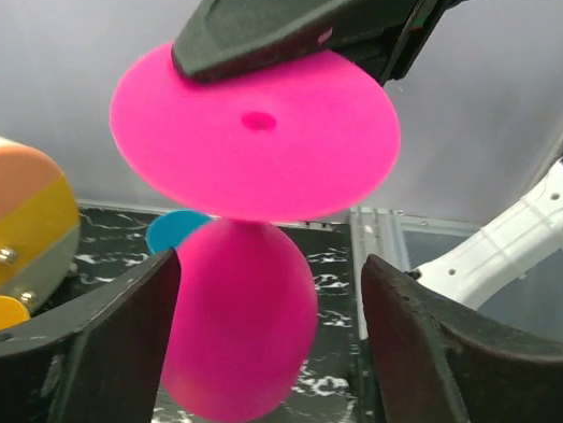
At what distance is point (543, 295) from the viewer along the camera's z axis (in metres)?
0.657

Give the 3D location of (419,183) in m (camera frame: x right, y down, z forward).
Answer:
(0.231, -0.047, 0.709)

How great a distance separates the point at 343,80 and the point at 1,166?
43.1 centimetres

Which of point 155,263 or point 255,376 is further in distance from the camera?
point 255,376

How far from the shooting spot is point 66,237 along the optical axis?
0.543 metres

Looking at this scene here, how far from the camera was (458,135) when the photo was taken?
0.637m

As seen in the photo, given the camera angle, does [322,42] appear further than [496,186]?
No

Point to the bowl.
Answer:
[243, 315]

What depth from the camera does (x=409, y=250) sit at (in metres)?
0.708

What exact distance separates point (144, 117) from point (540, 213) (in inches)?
16.26

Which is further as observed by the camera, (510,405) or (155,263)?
(155,263)

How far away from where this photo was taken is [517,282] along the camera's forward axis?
0.670m

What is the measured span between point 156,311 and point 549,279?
0.735 meters

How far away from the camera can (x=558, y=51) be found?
21.28 inches

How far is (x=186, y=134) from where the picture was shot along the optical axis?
0.338 feet

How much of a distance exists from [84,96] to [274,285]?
57.8cm

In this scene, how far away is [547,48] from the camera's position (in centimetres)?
53.9

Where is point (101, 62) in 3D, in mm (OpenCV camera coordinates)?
(-252, -208, 580)
